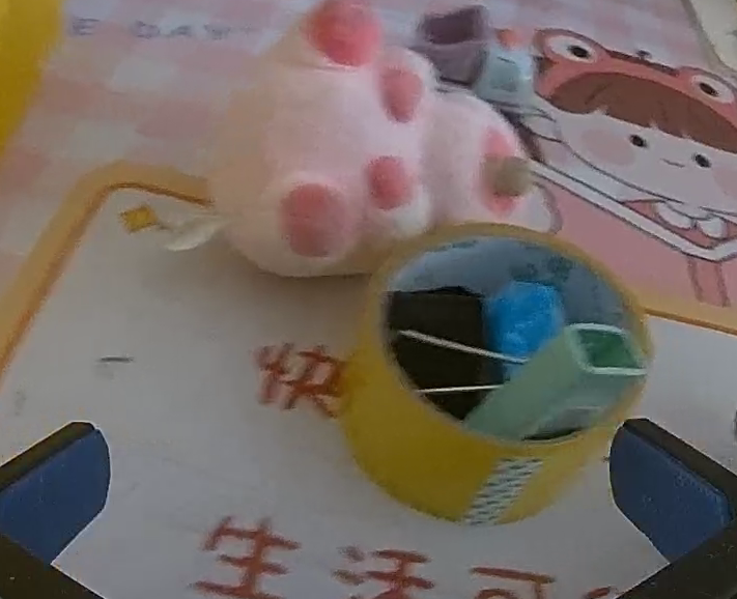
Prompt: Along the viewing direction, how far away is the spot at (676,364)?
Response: 10.9 inches.

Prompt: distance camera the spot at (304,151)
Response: 8.6 inches.

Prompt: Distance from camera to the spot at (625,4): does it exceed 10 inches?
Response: Yes.

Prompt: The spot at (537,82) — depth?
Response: 15.4 inches.

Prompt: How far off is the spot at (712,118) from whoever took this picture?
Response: 16.1 inches.

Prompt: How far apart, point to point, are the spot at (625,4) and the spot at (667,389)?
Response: 12.9 inches.

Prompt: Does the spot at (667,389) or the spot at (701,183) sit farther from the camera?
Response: The spot at (701,183).

